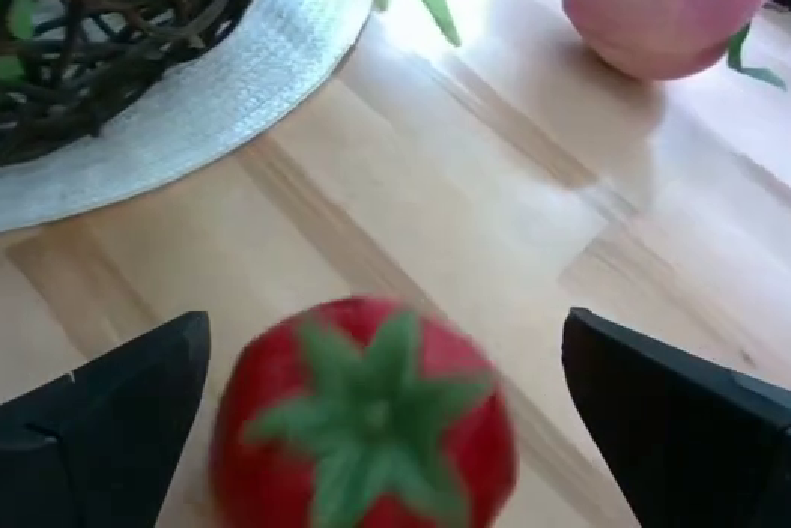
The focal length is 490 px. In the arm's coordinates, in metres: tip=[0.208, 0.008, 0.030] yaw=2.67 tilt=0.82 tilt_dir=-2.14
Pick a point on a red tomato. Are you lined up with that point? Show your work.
Red tomato: pixel (360, 415)
Spot straight below the gripper: (390, 350)
Error right in the picture ≈ -0.007 m
Error up in the picture ≈ -0.015 m
Picture right, in the arm's axes = (cos(yaw), sin(yaw)) = (cos(2.67), sin(2.67)) = (-0.891, 0.454)
Picture up, in the arm's axes = (-sin(yaw), cos(yaw)) = (-0.454, -0.891)
Move = error right · picture right + error up · picture up = -0.007 · (-0.891, 0.454) + (-0.015) · (-0.454, -0.891) = (0.013, 0.010) m
Target = tip + move = (0.208, 0.008) + (0.013, 0.010) = (0.221, 0.018) m
Distance to move = √(0.013² + 0.010²) = 0.016 m
Lined up (within 0.02 m)? 0.016 < 0.02, so yes
